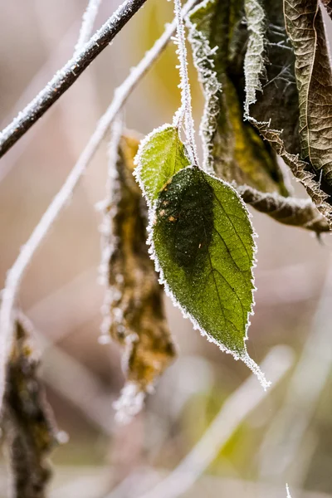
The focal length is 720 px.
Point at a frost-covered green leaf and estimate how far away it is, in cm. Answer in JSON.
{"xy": [207, 256], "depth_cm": 18.2}
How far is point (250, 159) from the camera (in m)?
0.216
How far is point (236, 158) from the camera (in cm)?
21.2
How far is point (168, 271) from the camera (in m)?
0.180
